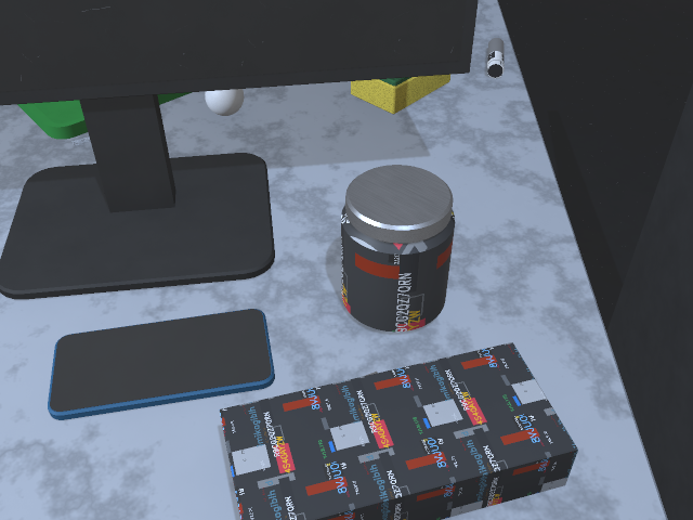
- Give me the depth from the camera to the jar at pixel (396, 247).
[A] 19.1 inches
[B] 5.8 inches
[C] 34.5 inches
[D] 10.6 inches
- A
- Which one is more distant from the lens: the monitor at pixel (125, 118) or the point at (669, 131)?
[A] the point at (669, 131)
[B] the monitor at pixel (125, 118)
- A
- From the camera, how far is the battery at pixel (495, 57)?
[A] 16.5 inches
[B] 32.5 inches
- B
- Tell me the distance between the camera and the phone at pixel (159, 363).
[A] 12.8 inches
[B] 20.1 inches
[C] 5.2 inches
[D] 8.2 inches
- B
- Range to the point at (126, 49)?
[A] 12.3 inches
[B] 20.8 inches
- B
